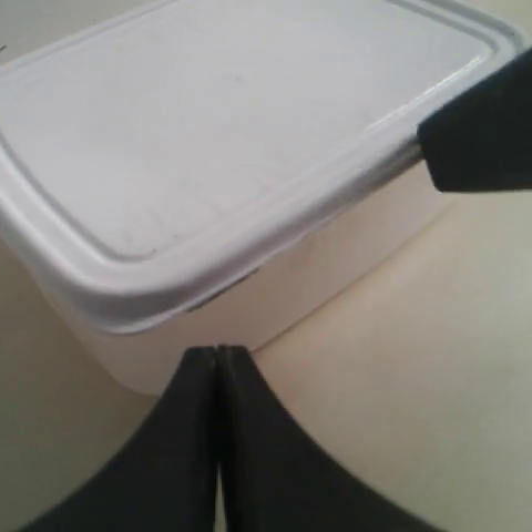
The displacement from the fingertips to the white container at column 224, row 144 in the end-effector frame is 0.2 centimeters to the right, 4.2 centimeters up and 5.9 centimeters forward.
